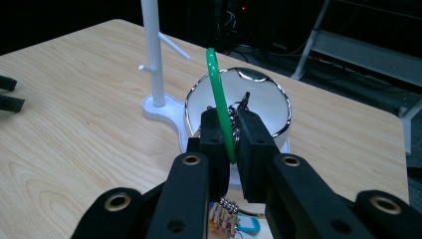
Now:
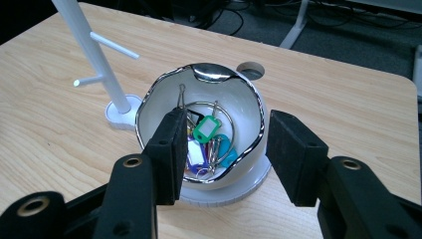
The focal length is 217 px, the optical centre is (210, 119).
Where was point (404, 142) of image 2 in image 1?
[394, 162]
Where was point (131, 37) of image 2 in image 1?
[165, 52]
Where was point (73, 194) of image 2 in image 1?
[108, 165]
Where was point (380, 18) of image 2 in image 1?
[368, 79]
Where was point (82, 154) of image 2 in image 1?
[117, 135]
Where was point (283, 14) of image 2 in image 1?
[283, 63]
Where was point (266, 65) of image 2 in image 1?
hidden
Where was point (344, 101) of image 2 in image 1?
[345, 124]
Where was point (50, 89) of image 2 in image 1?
[90, 80]
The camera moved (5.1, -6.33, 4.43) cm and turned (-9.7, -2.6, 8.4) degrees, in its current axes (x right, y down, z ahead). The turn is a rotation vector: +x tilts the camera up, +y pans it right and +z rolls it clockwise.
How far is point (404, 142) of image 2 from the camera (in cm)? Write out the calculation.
Same point in image 1: (394, 162)
Lens distortion: small
Without the rotation = (394, 162) rotated by (9.7, 2.6, -8.4) degrees = (412, 97)
Parallax in y = 97 - 142 = -45 px
Pixels from centre = 97 - 119 = -22 px
Depth = (focal length * move down - pixels from centre * move ahead) / parallax = (217 * (-6.33) - (-22) * 4.43) / (-45) = (-1373.61 - (-97.46)) / (-45) = -1276.15 / (-45) = 28.4 cm
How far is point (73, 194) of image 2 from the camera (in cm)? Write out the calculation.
Same point in image 1: (108, 165)
Lens distortion: small
Without the rotation = (108, 165) rotated by (9.7, 2.6, -8.4) degrees = (127, 140)
Parallax in x = 127 - 73 = 54 px
Pixels from centre = 127 - 210 = -83 px
Depth = (focal length * move right - pixels from centre * move ahead) / parallax = (217 * 5.1 - (-83) * 4.43) / 54 = (1106.7 - (-367.69)) / 54 = 1474.39 / 54 = 27.3 cm
